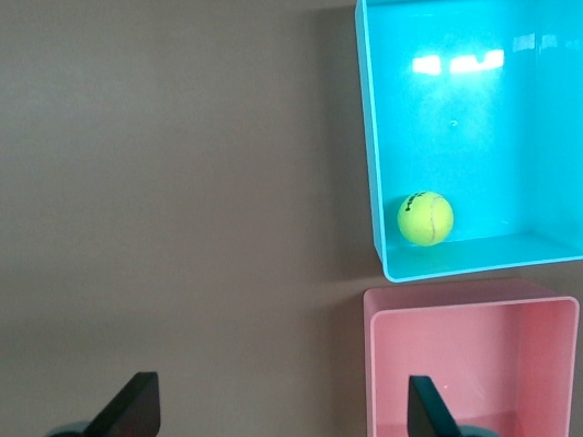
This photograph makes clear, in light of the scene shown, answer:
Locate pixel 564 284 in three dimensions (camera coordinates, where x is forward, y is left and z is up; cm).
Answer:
(55.6, -37.5, -9.0)

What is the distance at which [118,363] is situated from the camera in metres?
0.572

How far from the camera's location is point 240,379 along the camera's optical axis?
577mm

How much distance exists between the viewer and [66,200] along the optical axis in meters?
0.536

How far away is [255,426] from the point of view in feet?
1.934

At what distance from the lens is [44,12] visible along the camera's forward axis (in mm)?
501

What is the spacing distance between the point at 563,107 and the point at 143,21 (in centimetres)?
49.6

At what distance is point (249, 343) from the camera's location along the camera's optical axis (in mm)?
568

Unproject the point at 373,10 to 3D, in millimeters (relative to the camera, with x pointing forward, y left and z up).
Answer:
(503, -97, 247)

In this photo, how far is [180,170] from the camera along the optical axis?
0.530m

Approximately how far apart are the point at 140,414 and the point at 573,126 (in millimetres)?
520

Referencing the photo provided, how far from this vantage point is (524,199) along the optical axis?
0.538 meters

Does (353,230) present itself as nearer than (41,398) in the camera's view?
Yes

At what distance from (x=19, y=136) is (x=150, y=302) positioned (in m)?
0.254

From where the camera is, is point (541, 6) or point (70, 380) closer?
point (541, 6)

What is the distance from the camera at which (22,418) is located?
1.919 feet

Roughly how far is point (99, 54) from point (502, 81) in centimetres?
48.6

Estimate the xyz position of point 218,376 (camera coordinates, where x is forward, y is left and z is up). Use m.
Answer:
(0.576, 0.099, -0.215)

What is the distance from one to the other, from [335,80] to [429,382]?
1.434 feet

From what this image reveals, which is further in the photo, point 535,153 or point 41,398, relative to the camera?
point 41,398

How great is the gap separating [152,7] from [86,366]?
0.461m
